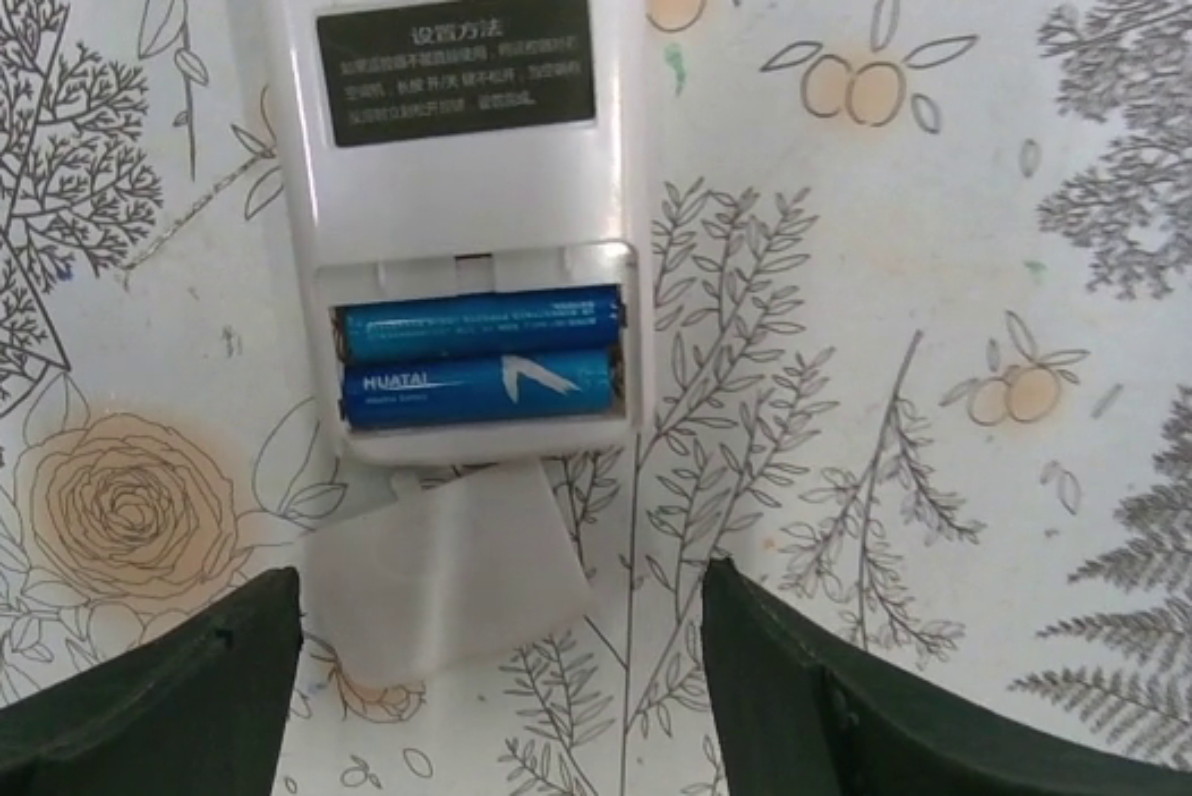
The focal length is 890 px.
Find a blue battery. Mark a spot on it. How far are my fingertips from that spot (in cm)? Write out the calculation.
Where the fingertips would meet: pixel (500, 587), depth ≈ 14.9 cm
Blue battery: pixel (540, 384), depth ≈ 14.1 cm
Ahead = object depth − fingertip depth = 14.1 − 14.9 = -0.8 cm
Right of the fingertips ≈ 0.6 cm
Down from the fingertips ≈ -3.3 cm
Total distance = √(ahead² + right² + down²) = √((-0.8)² + 0.6² + (-3.3)²) = 3.4 cm
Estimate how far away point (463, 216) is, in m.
0.13
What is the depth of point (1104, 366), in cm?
15.6
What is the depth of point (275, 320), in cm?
15.1
